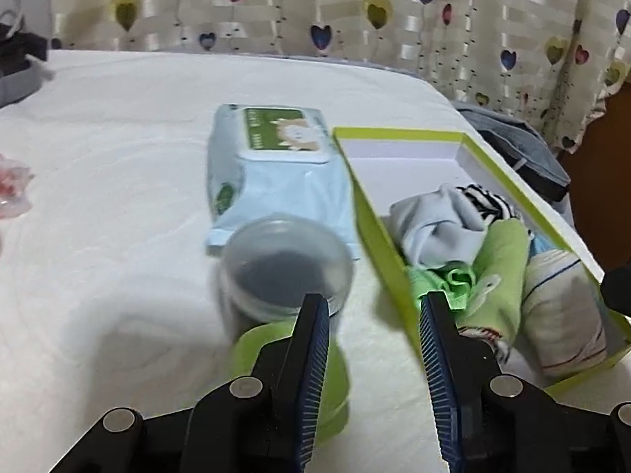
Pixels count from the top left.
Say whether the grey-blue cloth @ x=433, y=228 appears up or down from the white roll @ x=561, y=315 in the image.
up

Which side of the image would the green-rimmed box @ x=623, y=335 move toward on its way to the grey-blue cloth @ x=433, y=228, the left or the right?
left

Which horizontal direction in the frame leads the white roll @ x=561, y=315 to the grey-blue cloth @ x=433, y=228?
left

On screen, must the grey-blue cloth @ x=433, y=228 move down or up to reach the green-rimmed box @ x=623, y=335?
down

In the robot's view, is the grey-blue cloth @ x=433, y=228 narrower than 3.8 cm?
no

